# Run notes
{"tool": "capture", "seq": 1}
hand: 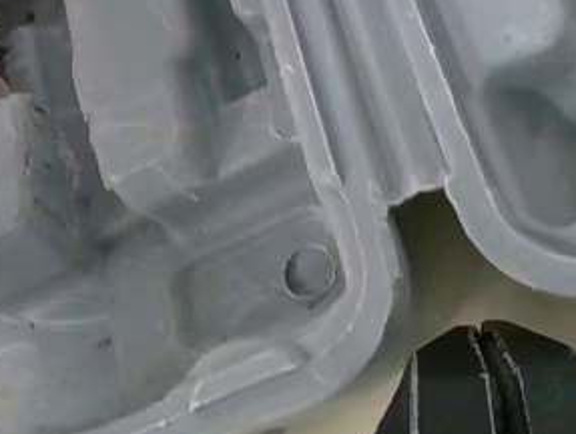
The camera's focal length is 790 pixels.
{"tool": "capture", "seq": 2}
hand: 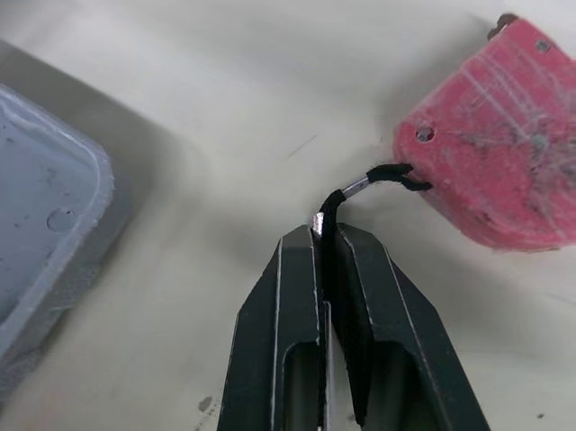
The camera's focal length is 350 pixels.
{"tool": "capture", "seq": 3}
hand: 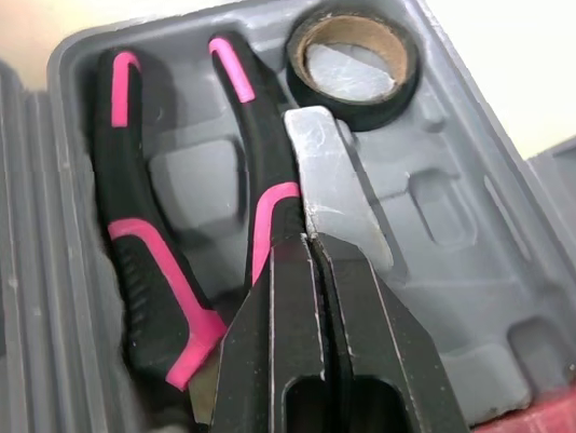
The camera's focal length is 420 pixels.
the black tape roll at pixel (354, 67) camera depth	133 mm.
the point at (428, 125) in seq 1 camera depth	93 mm.
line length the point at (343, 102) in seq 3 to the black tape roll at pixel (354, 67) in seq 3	18 mm.
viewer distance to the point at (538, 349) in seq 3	103 mm.
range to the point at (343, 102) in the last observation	122 mm.
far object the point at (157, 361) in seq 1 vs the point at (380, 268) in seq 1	The point at (157, 361) in seq 1.
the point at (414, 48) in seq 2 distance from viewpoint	115 mm.
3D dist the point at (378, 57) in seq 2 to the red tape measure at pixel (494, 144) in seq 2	47 mm.
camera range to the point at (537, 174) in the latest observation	114 mm.
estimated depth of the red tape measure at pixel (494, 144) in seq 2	93 mm.
